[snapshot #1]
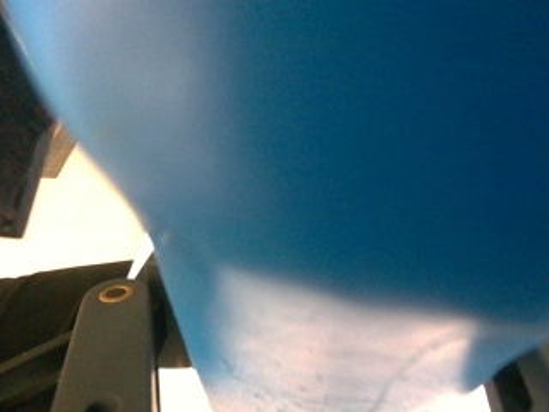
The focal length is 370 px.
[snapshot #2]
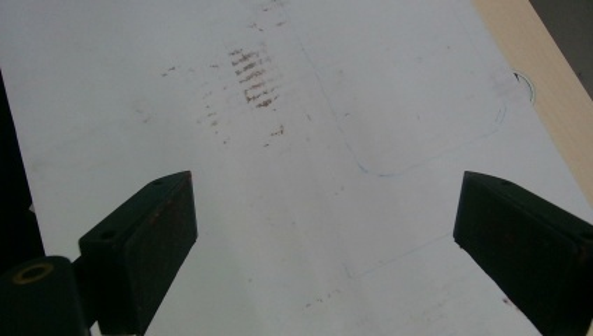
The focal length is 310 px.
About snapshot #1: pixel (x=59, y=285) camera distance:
42.4 cm.
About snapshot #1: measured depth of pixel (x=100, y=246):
114.1 cm.
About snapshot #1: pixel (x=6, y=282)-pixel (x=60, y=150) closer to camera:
Pixel (x=6, y=282).
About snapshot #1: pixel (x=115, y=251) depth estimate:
113.1 cm.
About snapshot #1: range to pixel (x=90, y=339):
6.4 cm.
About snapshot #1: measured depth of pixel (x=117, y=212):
123.4 cm.
